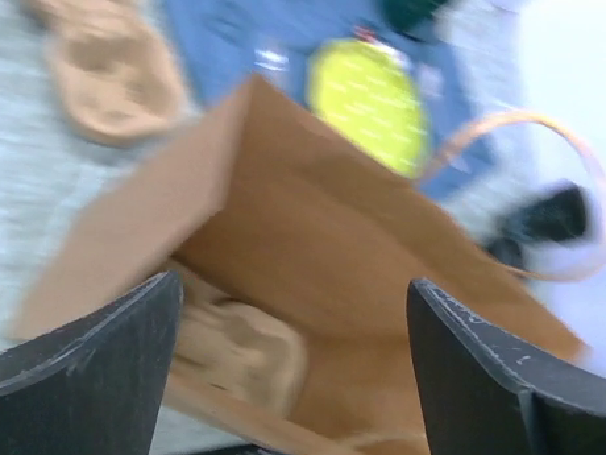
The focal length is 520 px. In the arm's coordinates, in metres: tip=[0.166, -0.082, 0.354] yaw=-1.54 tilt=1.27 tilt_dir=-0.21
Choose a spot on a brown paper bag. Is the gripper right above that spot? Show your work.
Brown paper bag: pixel (319, 238)
Going straight down, the gripper lands at: (55, 348)
Offset right in the image ~ 0.103 m
Offset up in the image ~ 0.062 m
Image right, in the arm's axes = (cos(yaw), sin(yaw)) = (cos(-1.54), sin(-1.54)) = (0.031, -1.000)
Image up, in the arm's axes = (-sin(yaw), cos(yaw)) = (1.000, 0.031)
Move = offset right * image right + offset up * image up = 0.103 * (0.031, -1.000) + 0.062 * (1.000, 0.031) = (0.065, -0.101) m
New position = tip + move = (0.166, -0.082) + (0.065, -0.101) = (0.231, -0.183) m
Length of the move = sqrt(0.065**2 + (-0.101)**2) = 0.120 m
Lined up (within 0.02 m)? 0.120 >= 0.02, so no
